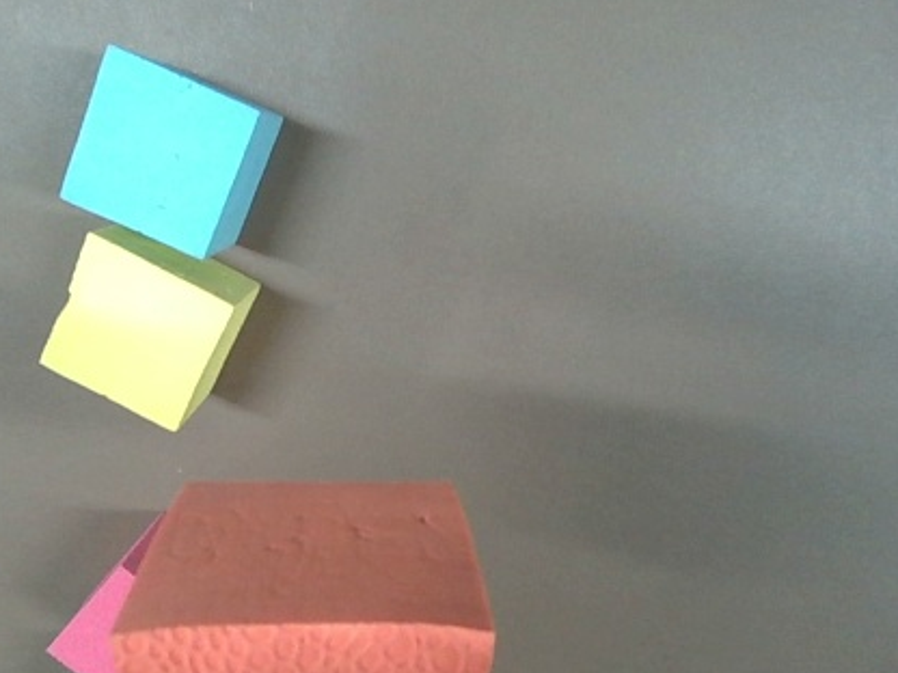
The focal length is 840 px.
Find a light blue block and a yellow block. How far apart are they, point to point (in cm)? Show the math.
Light blue block: at (171, 154), depth ≈ 30.7 cm
Yellow block: at (152, 318), depth ≈ 32.8 cm
Offset in the image plane ≈ 5.9 cm
Depth offset = 32.8 − 30.7 = 2.1 cm
Total distance = √(offset in the image plane² + depth offset²) = √(5.9² + 2.1²) = 6.3 cm
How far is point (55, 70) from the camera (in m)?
0.357
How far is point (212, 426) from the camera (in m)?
0.403
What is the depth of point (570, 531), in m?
0.409
